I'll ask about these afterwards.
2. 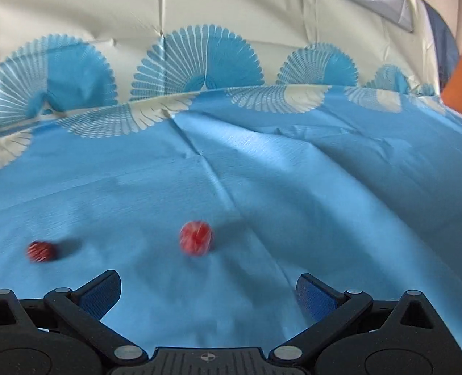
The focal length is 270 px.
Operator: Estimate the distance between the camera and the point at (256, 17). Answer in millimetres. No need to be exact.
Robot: 483
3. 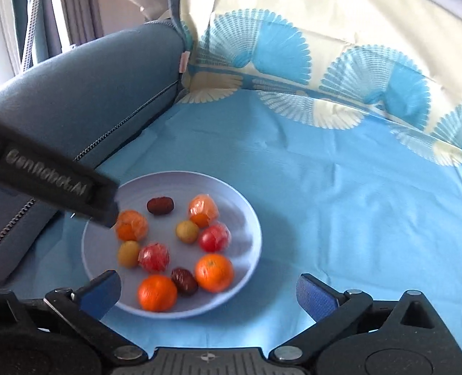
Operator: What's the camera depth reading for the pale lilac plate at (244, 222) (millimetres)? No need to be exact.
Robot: 311
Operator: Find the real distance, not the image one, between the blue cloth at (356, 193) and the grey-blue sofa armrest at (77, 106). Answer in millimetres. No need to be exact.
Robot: 439
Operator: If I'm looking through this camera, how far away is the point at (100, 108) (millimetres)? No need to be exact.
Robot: 384
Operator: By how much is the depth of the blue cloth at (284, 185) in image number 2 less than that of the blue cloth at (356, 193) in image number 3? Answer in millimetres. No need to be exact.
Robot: 76
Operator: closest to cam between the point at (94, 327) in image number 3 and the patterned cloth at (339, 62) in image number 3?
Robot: point at (94, 327) in image number 3
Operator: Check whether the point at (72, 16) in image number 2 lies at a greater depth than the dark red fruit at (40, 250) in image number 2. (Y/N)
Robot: Y
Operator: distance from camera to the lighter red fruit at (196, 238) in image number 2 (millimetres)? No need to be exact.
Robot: 219
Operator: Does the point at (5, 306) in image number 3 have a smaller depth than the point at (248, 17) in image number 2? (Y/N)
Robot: Y
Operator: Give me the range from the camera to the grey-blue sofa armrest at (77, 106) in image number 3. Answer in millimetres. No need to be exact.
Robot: 342
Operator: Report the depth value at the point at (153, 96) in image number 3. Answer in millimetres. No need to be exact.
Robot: 515
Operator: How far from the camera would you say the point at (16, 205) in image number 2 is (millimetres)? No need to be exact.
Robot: 260
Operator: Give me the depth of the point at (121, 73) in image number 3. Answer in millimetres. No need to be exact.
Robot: 423
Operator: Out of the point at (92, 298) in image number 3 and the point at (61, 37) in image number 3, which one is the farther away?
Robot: point at (61, 37) in image number 3
